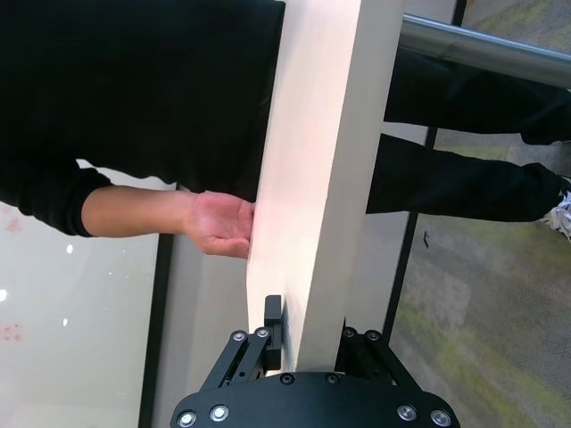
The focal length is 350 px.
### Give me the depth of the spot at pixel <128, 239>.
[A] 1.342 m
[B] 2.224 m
[A] 1.342 m

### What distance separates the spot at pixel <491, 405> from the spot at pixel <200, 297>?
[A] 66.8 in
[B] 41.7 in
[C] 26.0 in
[B] 41.7 in

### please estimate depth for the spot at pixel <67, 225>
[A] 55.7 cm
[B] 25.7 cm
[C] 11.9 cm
[A] 55.7 cm

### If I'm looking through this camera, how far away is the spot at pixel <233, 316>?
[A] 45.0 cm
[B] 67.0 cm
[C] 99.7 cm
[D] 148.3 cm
[D] 148.3 cm

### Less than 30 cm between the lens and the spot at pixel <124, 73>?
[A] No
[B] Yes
[A] No

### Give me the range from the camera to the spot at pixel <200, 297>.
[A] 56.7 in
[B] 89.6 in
[A] 56.7 in

